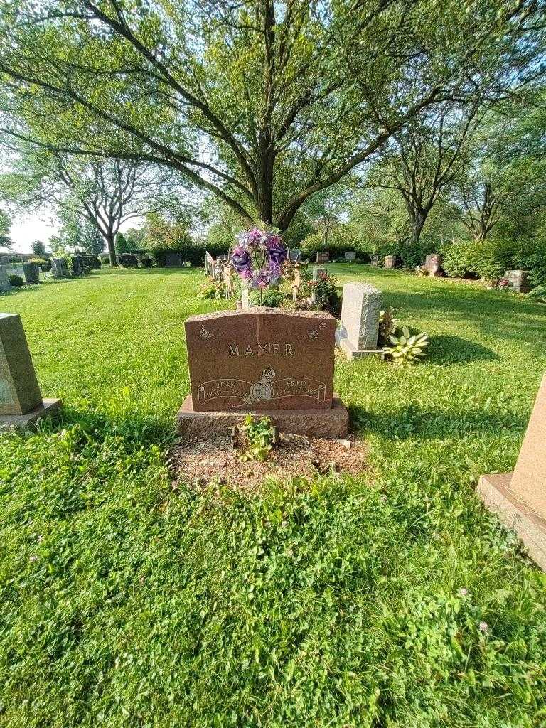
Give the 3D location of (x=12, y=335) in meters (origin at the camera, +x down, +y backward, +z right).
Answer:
(-0.28, -3.29, -2.63)

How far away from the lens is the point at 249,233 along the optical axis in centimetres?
407

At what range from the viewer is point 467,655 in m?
1.52

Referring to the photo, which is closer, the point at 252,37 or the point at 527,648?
the point at 527,648

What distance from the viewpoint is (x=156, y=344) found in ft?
21.3

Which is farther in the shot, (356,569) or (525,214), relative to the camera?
(525,214)

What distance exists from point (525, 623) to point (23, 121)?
18798 millimetres

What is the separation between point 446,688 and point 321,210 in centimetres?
3878

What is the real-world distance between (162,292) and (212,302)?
3.61 meters

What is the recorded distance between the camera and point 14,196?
2697 cm

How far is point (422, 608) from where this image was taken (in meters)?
1.73

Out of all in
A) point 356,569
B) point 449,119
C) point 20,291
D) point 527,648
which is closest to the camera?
point 527,648

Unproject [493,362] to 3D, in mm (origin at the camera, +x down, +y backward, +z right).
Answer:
(-29, -5250, 3557)

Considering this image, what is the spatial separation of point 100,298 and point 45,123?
17.1ft

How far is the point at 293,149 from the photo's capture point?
12.5 meters

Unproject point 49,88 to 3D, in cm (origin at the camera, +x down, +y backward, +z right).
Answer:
(-668, -790, -542)

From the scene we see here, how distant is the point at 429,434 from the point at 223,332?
7.50 feet

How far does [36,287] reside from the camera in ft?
52.6

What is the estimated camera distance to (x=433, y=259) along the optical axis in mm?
17250

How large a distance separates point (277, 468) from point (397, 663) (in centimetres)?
153

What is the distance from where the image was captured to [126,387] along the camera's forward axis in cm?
436

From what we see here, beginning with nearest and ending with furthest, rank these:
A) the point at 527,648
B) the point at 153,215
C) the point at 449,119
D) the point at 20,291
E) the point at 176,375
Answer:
1. the point at 527,648
2. the point at 176,375
3. the point at 20,291
4. the point at 449,119
5. the point at 153,215

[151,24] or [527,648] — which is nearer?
[527,648]
